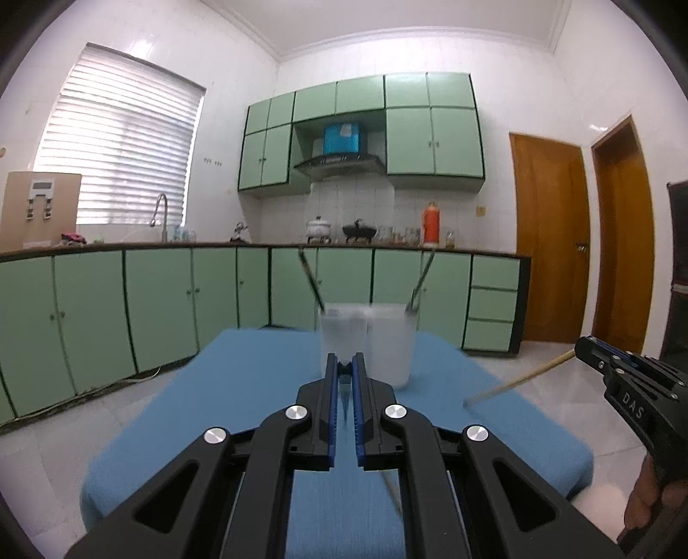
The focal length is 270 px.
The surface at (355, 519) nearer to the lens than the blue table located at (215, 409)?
yes
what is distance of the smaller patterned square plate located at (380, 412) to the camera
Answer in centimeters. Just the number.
not in this picture
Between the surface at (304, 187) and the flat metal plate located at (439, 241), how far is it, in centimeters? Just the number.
flat metal plate not found
